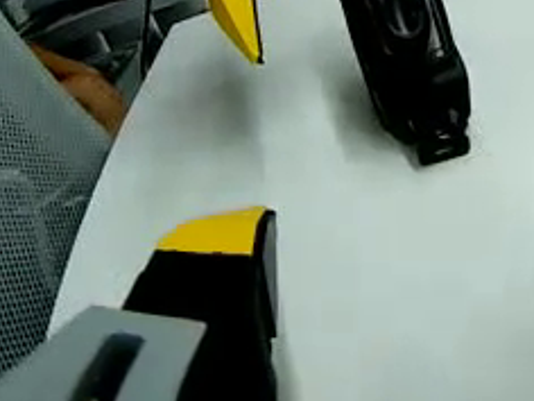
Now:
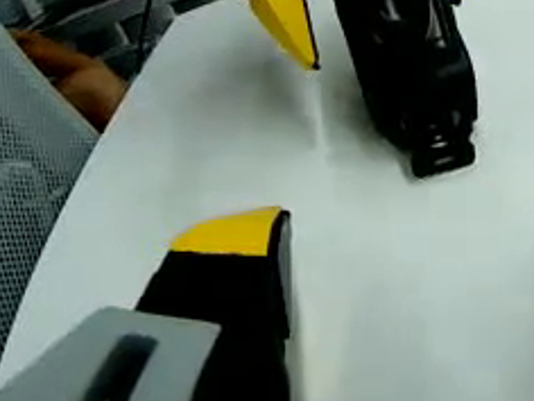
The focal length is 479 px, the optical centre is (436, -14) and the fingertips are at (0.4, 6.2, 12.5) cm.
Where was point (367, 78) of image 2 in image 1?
[374, 83]
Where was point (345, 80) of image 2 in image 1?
[352, 84]
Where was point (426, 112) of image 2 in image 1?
[427, 113]
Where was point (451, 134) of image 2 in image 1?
[450, 130]
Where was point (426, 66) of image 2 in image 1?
[427, 73]
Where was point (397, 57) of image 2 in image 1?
[401, 65]
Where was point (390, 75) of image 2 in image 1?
[397, 82]
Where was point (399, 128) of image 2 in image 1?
[407, 127]
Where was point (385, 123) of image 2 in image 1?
[393, 123]
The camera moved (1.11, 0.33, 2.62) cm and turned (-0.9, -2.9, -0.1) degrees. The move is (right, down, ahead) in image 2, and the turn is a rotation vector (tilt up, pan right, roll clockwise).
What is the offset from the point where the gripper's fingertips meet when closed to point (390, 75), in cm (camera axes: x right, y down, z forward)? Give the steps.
Same point in image 1: (397, 82)
Lens distortion: small
With the camera's turn undone = (397, 82) rotated by (0.9, 2.9, 0.1) degrees = (421, 74)
Disparity in x = 421 - 390 = 31 px
Pixels from centre = 421 - 436 = -15 px
Depth = (focal length · move right - pixels from centre · move ahead) / disparity = (479 · 1.11 - (-15) · 2.62) / 31 = (531.69 - (-39.3)) / 31 = 570.99 / 31 = 18.4 cm
Right of the camera = (x - centre x) · depth / focal length = (390 - 436) · 18.4 / 479 = -1.8 cm
Down from the camera = (y - centre y) · depth / focal length = (75 - (-14)) · 18.4 / 479 = 3.4 cm
From the fingertips = (right, down, depth) - fingertips = (-1.8, 3.4, 18.4) - (0.4, 6.2, 12.5) = (-2.2, -2.8, 5.9) cm
Between the fingers? no
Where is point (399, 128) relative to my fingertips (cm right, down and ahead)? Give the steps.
Same point in image 1: (407, 127)
Lens distortion: small
With the camera's turn undone = (407, 127) rotated by (0.9, 2.9, 0.1) degrees = (431, 119)
Disparity in x = 431 - 399 = 32 px
Pixels from centre = 431 - 436 = -5 px
Depth = (focal length · move right - pixels from centre · move ahead) / disparity = (479 · 1.11 - (-5) · 2.62) / 32 = (531.69 - (-13.1)) / 32 = 544.79 / 32 = 17.0 cm
Right of the camera ≈ -1.4 cm
Down from the camera ≈ 5.2 cm
From the fingertips = (right, down, depth) - fingertips = (-1.4, 5.2, 17.0) - (0.4, 6.2, 12.5) = (-1.8, -1.0, 4.5) cm
Between the fingers? no
